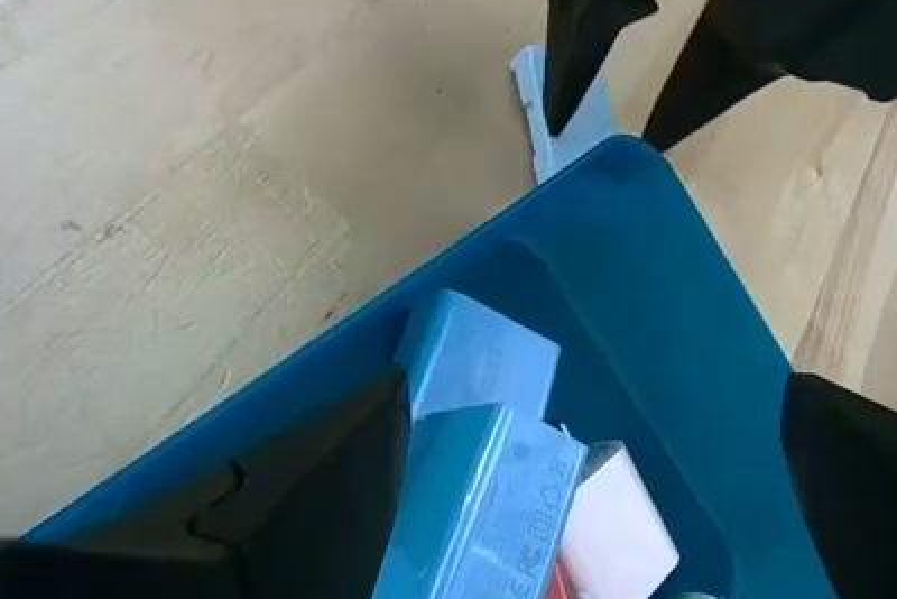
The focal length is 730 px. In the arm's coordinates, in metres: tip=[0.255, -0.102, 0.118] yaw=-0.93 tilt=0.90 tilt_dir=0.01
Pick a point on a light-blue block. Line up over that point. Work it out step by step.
Light-blue block: at (474, 470)
Going straight down, the gripper lands at: (300, 462)
Offset right in the picture: about 0.012 m
Offset up in the picture: about -0.006 m
Picture right, in the arm's axes = (cos(yaw), sin(yaw)) = (cos(-0.93), sin(-0.93)) = (0.598, -0.802)
Picture up, in the arm's axes = (-sin(yaw), cos(yaw)) = (0.802, 0.598)
Move = offset right * picture right + offset up * picture up = 0.012 * (0.598, -0.802) + (-0.006) * (0.802, 0.598) = (0.002, -0.013) m
Goal = tip + move = (0.255, -0.102) + (0.002, -0.013) = (0.257, -0.115) m
Length of the move = sqrt(0.002^2 + (-0.013)^2) = 0.013 m
Already lined up (within 0.02 m)? 0.013 < 0.02, so yes
